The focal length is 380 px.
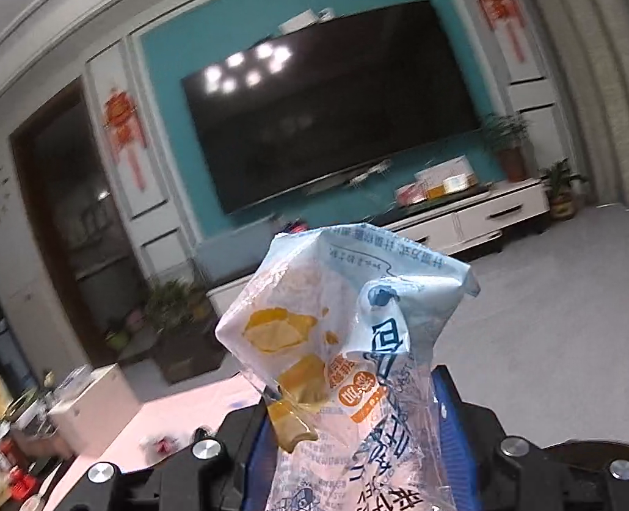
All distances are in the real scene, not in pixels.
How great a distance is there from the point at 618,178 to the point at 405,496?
2527mm

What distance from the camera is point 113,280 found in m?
2.863

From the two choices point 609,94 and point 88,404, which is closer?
point 88,404

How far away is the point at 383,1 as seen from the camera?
75.16 inches

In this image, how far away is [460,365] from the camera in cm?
113.7

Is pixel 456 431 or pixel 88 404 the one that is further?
pixel 88 404

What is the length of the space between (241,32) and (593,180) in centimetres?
242.6

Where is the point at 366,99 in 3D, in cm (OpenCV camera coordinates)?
(27.3, -89.6, 201.5)

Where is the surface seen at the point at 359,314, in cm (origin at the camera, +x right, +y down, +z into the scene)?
(1.5, 1.9, 12.1)

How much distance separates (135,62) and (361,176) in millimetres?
1670

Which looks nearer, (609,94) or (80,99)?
(609,94)

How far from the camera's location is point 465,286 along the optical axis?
0.114 m

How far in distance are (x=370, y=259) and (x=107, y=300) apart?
131.94 inches

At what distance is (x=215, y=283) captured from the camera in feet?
7.012

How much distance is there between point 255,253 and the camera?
207.9 centimetres

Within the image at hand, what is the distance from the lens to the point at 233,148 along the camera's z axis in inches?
82.49

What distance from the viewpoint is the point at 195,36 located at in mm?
1982

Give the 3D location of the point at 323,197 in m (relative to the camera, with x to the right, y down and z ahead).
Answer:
(0.051, -0.337, 2.173)

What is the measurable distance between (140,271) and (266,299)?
247.4cm

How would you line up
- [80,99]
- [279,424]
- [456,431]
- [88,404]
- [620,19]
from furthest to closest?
[80,99]
[620,19]
[88,404]
[279,424]
[456,431]

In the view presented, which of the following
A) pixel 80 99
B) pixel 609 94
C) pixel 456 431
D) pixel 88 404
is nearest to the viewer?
pixel 456 431

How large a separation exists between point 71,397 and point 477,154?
227.7 cm

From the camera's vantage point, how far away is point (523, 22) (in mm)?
1882
